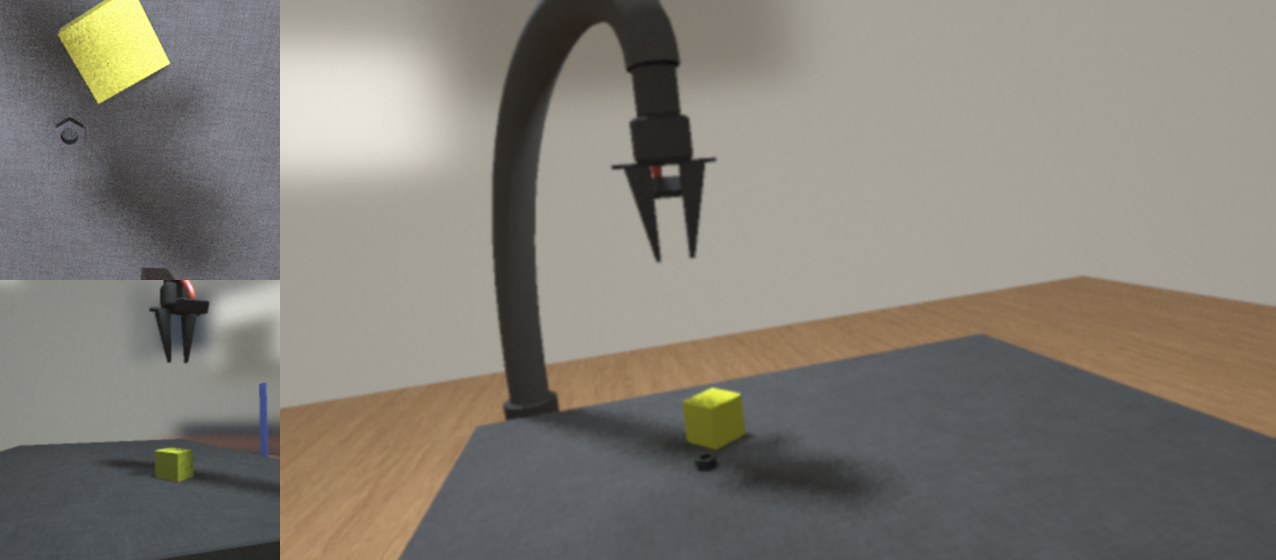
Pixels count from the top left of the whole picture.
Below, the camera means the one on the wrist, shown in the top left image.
Between the cube at (114,44) and the nut at (65,142), the one lying at greater depth is the nut.
The photo places the point at (209,202) at a depth of forty-one centimetres.
The point at (277,9) sits thirty-five centimetres from the camera.
The camera is separated from the point at (188,260) by forty-three centimetres.
The point at (144,57) has a depth from the camera of twenty-nine centimetres.
